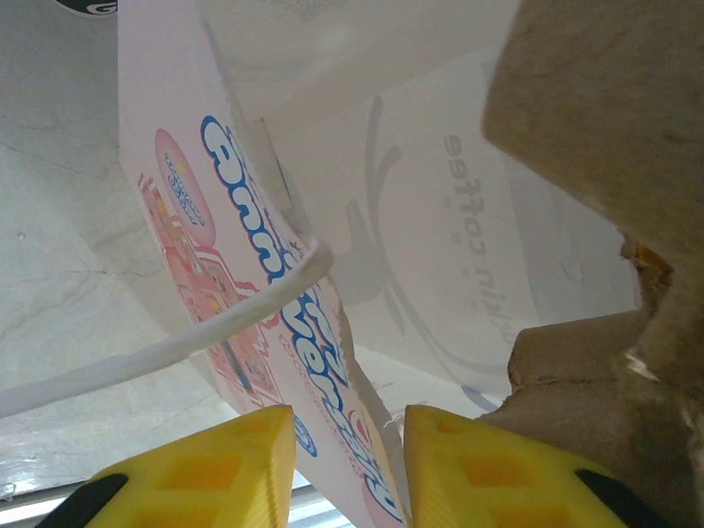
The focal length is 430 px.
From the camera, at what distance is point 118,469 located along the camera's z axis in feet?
0.213

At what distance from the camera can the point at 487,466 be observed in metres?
0.070

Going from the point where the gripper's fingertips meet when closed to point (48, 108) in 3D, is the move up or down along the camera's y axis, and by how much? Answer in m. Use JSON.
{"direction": "up", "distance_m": 0.142}

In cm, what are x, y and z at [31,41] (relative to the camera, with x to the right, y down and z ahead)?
(-20.8, -14.9, 28.4)

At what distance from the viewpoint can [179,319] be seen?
0.338 m

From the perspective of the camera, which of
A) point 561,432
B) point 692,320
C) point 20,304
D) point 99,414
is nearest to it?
point 692,320

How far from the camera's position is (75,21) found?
0.969ft

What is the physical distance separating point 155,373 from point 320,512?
208 mm

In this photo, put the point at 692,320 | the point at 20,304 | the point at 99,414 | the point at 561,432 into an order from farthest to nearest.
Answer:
the point at 99,414, the point at 20,304, the point at 561,432, the point at 692,320

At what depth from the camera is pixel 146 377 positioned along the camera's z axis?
32.9 cm

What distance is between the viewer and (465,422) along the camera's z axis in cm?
7.9

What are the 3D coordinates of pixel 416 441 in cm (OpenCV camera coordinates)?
(1.3, 3.3, 8.0)

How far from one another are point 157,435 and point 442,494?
33.0cm

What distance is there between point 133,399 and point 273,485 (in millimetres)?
301

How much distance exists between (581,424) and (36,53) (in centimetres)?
36.6

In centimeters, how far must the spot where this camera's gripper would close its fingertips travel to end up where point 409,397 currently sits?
34.9

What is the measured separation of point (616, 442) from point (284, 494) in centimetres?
5.7

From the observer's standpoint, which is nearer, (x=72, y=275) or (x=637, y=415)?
(x=637, y=415)

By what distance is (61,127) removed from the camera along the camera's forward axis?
294mm

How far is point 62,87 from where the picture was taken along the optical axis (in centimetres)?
29.3

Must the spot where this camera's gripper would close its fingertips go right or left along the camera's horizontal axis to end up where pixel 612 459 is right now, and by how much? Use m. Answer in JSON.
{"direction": "right", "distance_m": 0.040}

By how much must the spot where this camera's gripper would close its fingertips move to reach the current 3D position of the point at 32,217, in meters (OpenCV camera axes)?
(-0.211, -0.068, 0.194)

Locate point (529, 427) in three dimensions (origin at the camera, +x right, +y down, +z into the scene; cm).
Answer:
(3.6, 3.2, 8.5)

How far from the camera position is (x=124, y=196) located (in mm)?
315

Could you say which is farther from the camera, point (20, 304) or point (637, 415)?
point (20, 304)

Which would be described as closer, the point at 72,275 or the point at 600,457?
the point at 600,457

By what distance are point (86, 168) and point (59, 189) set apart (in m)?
0.022
